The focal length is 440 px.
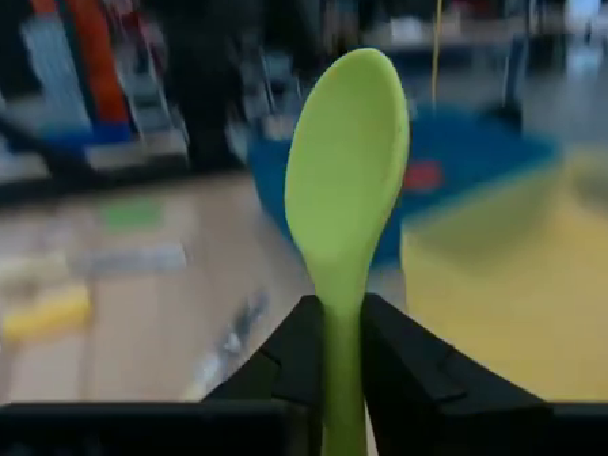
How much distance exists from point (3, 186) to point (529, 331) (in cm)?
55.2

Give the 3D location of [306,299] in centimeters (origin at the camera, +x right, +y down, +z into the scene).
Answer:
(0.0, 1.7, 10.2)

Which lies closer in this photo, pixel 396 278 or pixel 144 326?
pixel 144 326

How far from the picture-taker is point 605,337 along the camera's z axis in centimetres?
29.7

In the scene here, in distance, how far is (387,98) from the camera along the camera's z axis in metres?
0.107

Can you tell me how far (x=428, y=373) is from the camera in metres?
0.066

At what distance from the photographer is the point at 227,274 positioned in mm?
371

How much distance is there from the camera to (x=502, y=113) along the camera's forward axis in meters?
0.638

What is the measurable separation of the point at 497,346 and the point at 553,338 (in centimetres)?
4.1

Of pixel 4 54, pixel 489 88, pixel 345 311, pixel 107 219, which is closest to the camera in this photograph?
pixel 345 311

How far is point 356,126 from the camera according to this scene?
0.115 meters

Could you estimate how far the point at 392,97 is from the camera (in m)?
0.105

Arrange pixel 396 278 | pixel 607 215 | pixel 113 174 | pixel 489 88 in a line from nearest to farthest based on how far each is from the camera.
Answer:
1. pixel 396 278
2. pixel 607 215
3. pixel 113 174
4. pixel 489 88

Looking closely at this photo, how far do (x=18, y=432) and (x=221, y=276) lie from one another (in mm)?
339

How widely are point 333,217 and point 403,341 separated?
0.042 meters

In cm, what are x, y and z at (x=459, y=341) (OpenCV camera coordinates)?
(10.2, 7.5, 29.0)

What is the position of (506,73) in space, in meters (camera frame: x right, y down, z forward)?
(1.248, -0.949, 2.741)

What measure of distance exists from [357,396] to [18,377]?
276mm

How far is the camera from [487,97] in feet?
11.834

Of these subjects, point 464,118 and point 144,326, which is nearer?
point 144,326

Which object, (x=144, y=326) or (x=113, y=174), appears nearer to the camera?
(x=144, y=326)

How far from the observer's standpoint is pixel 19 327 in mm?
309

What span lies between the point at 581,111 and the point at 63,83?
12.441ft
